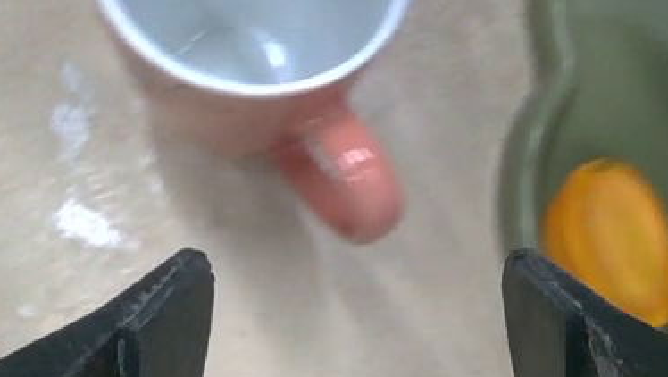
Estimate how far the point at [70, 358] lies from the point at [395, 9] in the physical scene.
5.2 inches
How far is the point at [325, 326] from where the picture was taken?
10.9 inches
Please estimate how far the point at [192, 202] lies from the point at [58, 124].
2.2 inches
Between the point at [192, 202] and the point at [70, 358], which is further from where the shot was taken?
The point at [192, 202]
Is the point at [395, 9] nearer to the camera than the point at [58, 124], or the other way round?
The point at [395, 9]
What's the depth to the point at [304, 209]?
11.3 inches
